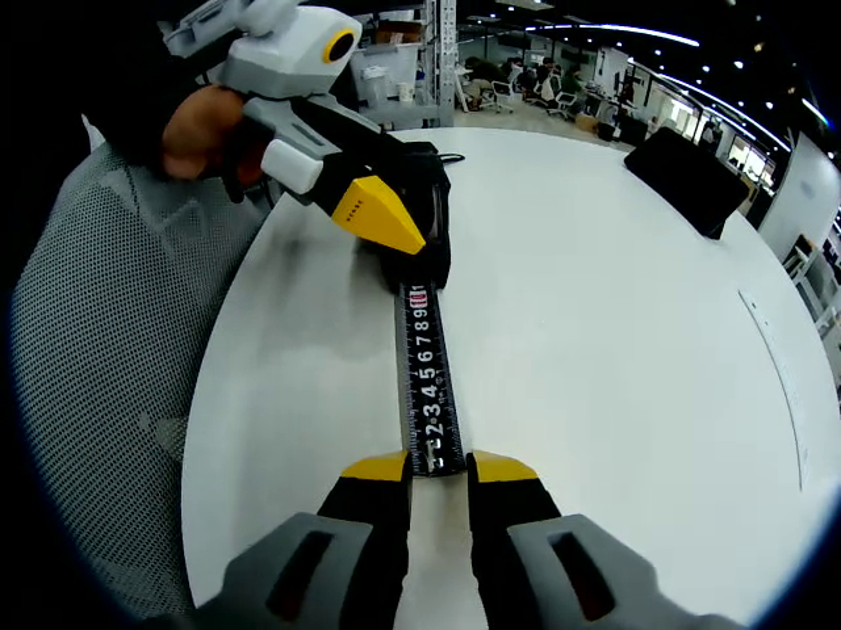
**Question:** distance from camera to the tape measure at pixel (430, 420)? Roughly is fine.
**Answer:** Roughly 12 centimeters

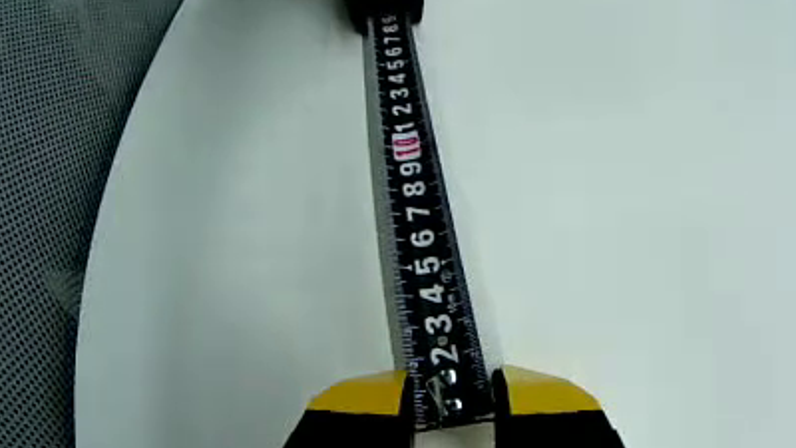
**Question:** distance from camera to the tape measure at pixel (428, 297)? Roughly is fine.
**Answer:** Roughly 13 centimeters

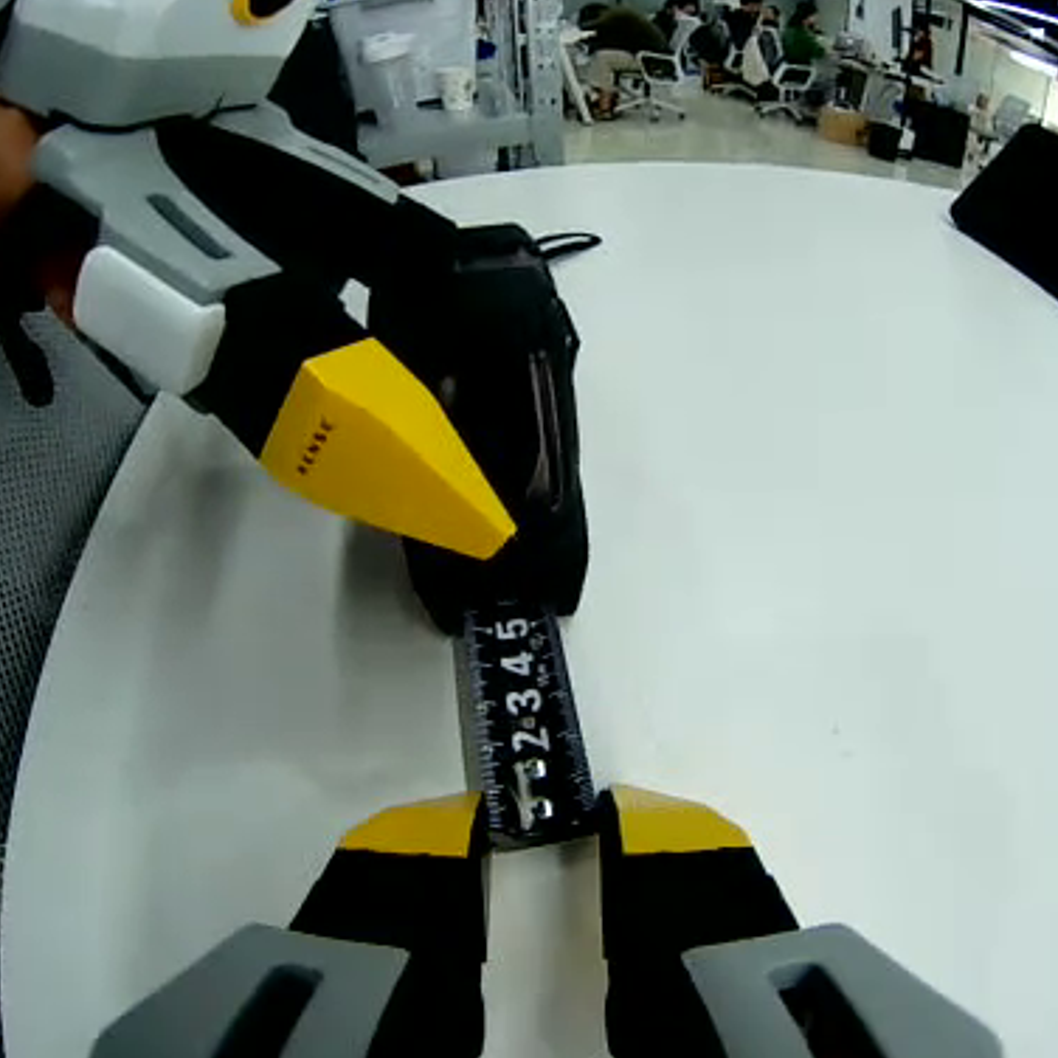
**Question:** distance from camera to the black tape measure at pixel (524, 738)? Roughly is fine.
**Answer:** Roughly 12 centimeters

